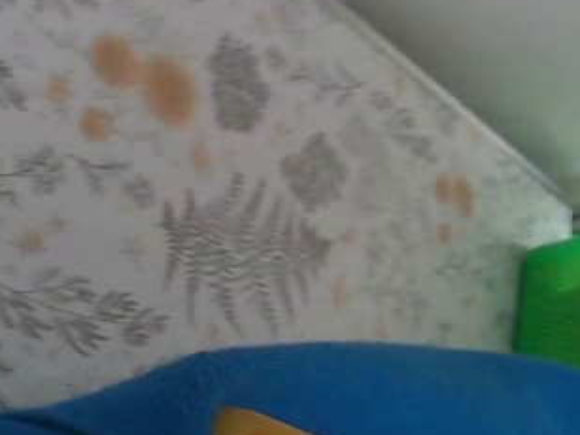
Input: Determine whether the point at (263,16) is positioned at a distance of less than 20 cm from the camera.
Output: No
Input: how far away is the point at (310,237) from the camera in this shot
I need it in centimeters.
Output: About 50.3 cm
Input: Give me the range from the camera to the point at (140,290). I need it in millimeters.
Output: About 381 mm
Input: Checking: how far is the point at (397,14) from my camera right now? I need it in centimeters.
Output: About 60.8 cm
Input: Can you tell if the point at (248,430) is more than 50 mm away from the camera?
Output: Yes
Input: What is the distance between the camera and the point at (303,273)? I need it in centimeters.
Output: About 49.2 cm
